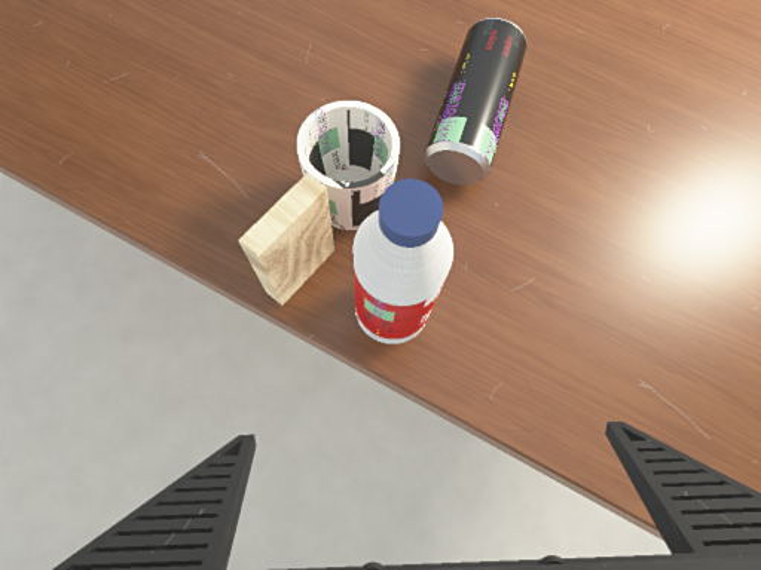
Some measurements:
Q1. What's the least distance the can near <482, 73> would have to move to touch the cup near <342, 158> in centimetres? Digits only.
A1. 3

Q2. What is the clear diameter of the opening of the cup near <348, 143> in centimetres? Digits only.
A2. 6

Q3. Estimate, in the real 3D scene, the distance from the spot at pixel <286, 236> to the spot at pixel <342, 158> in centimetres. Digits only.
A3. 13

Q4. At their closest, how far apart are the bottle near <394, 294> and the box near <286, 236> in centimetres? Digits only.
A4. 4

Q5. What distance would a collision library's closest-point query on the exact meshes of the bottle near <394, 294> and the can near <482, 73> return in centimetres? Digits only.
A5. 9

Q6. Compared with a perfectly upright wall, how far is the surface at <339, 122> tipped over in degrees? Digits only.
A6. 2

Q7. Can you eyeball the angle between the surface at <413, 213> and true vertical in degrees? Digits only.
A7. 90

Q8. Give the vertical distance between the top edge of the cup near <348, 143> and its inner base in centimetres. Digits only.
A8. 7

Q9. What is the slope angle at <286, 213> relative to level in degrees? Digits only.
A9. 1

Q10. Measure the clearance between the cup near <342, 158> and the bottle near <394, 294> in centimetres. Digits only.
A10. 4

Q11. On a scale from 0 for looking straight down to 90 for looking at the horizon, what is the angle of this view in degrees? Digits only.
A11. 19

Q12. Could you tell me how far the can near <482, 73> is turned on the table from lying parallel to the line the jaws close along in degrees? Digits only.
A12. 70

